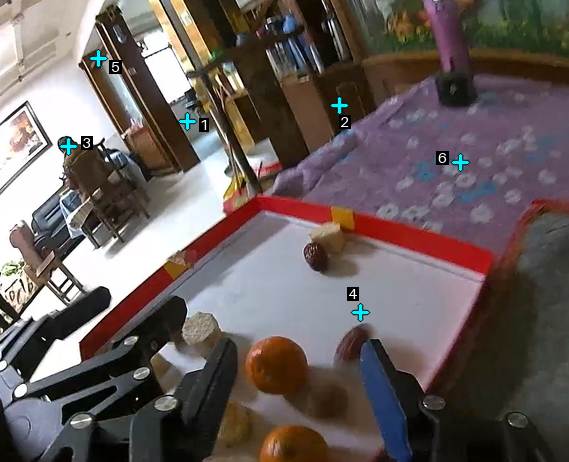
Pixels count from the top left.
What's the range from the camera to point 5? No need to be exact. about 343 cm
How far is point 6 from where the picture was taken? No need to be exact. about 30 cm
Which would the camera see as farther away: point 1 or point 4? point 1
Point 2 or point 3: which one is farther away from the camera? point 3
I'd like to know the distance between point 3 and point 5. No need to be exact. about 213 cm
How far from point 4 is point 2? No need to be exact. about 145 cm
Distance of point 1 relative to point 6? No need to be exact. about 485 cm
